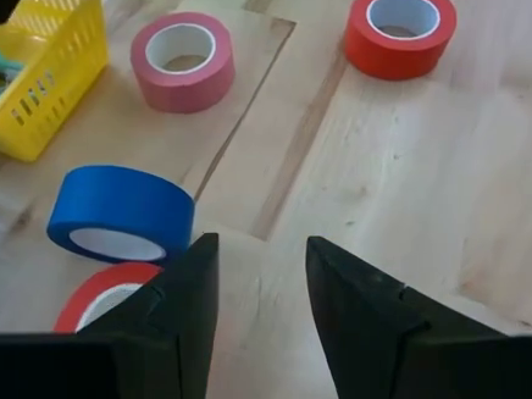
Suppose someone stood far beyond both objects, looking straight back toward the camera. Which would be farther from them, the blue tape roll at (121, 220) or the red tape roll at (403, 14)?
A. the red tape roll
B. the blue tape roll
B.
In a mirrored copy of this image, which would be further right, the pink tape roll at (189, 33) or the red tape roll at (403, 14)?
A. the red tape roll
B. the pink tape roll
B.
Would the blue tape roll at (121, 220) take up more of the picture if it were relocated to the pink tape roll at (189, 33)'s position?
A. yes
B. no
B.
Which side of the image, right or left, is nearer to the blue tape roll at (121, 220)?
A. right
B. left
B.
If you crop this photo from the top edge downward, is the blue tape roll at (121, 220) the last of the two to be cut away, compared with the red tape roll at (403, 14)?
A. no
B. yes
B.
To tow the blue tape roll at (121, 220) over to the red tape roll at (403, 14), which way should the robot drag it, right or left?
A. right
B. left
A.
